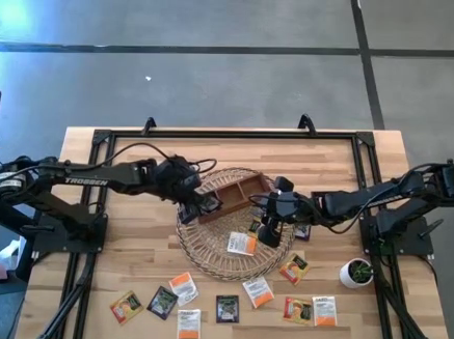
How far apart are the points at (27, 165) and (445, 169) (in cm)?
88.7
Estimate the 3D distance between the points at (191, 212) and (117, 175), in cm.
21.3
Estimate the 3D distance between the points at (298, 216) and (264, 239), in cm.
13.2
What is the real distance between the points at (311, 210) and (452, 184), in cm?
29.2
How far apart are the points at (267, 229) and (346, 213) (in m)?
0.206
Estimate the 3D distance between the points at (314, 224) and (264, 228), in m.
0.129
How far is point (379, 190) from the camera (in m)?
0.725
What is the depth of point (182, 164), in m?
0.823
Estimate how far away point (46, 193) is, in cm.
78.5
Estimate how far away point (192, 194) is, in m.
0.934
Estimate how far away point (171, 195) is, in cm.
88.5
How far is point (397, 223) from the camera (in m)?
0.865
